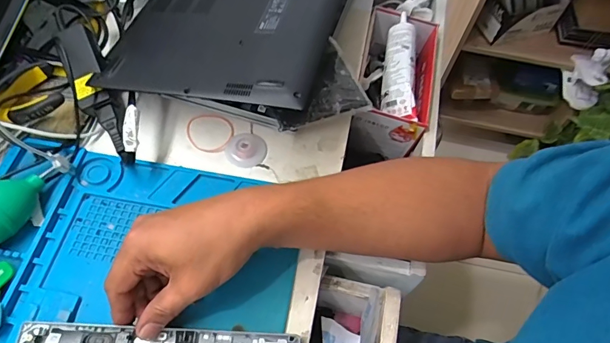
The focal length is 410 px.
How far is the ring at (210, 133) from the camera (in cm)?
47.0
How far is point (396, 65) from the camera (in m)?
0.517
